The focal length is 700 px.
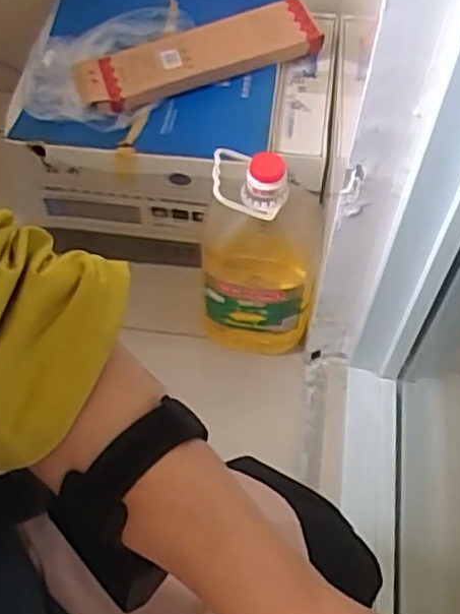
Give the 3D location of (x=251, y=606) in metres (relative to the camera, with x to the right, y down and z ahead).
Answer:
(0.008, 0.121, 0.285)

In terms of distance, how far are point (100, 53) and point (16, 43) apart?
323 mm

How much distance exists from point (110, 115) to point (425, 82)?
0.500m

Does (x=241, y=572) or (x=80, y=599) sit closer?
(x=241, y=572)

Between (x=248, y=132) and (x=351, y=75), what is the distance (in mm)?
197

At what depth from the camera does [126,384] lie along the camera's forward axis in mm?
326

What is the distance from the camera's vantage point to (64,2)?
3.517ft

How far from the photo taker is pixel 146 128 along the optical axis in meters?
0.951

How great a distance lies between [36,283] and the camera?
1.020 feet

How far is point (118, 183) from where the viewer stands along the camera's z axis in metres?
0.974

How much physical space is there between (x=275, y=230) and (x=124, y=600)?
0.562 m

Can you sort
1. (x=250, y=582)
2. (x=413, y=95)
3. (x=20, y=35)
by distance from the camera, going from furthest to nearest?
(x=20, y=35)
(x=413, y=95)
(x=250, y=582)

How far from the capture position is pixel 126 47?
1.028m

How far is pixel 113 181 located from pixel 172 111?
128 millimetres

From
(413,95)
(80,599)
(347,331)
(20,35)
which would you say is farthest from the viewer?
(20,35)

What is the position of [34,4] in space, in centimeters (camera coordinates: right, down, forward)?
(-35.0, -53.9, 123.1)

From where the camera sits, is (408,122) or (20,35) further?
(20,35)

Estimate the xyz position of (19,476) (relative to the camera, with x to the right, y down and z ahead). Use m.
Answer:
(-0.131, 0.106, 0.432)

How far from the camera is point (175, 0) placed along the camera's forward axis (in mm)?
1054

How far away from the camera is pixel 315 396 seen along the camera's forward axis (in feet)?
3.280

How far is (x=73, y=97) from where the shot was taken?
974mm

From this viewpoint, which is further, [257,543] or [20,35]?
[20,35]

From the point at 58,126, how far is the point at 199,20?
0.945ft
